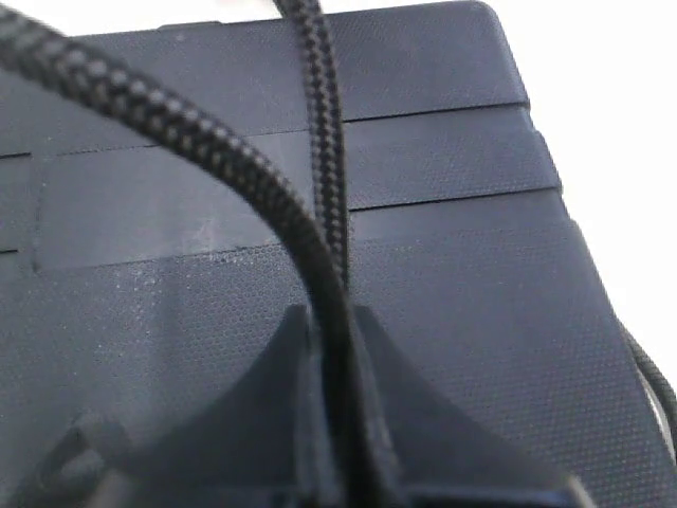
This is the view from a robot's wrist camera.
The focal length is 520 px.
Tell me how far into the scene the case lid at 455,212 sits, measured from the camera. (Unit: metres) about 0.176 m
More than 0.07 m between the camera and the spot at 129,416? yes
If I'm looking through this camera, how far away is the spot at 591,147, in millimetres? about 264 mm
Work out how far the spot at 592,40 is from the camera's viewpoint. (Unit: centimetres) about 29.7 cm
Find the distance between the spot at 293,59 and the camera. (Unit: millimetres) about 200 mm
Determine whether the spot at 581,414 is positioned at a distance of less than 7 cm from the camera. no
